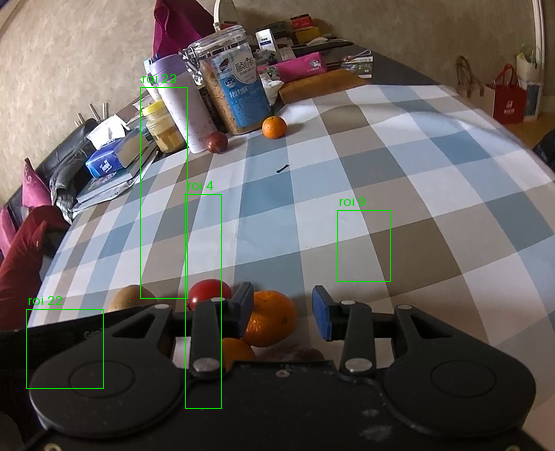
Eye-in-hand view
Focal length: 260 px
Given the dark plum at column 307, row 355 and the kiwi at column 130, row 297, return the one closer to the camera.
The dark plum

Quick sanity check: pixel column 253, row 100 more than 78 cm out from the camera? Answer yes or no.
No

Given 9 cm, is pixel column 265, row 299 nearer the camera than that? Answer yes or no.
No

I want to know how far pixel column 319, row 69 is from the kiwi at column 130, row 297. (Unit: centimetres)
59.3 cm

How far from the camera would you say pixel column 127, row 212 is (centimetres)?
38.8 cm

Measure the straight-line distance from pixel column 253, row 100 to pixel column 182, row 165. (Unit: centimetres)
16.9 cm

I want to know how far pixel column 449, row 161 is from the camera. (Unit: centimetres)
24.6 cm

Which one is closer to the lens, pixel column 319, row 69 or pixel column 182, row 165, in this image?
Pixel column 182, row 165

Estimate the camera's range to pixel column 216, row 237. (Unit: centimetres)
27.4 cm

